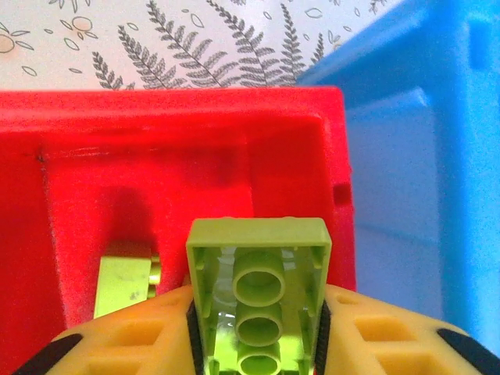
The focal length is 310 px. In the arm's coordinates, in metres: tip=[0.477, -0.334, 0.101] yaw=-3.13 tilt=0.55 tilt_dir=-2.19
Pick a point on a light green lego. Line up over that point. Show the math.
Light green lego: at (258, 250)
Where the gripper would land: (258, 299)
Offset right in the image ≈ -0.007 m
Offset up in the image ≈ 0.020 m
Image right, in the arm's axes = (cos(yaw), sin(yaw)) = (cos(-3.13), sin(-3.13)) = (-1.000, -0.012)
Image up, in the arm's axes = (-sin(yaw), cos(yaw)) = (0.012, -1.000)
Move = offset right · image right + offset up · image up = -0.007 · (-1.000, -0.012) + 0.020 · (0.012, -1.000) = (0.007, -0.020) m
Goal = tip + move = (0.477, -0.334) + (0.007, -0.020) = (0.484, -0.354) m
Distance to move = √(0.007² + (-0.020)²) = 0.021 m
Lined up already (within 0.02 m)? 0.021 ≥ 0.02, so no
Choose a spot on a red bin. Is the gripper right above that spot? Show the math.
Red bin: at (195, 156)
Where the gripper would land: (258, 299)
Offset right in the image ≈ -0.007 m
Offset up in the image ≈ 0.050 m
Image right, in the arm's axes = (cos(yaw), sin(yaw)) = (cos(-3.13), sin(-3.13)) = (-1.000, -0.012)
Image up, in the arm's axes = (-sin(yaw), cos(yaw)) = (0.012, -1.000)
Move = offset right · image right + offset up · image up = -0.007 · (-1.000, -0.012) + 0.050 · (0.012, -1.000) = (0.008, -0.050) m
Goal = tip + move = (0.477, -0.334) + (0.008, -0.050) = (0.485, -0.384) m
Distance to move = √(0.008² + (-0.050)²) = 0.051 m
Lined up (within 0.02 m)? 0.051 ≥ 0.02, so no
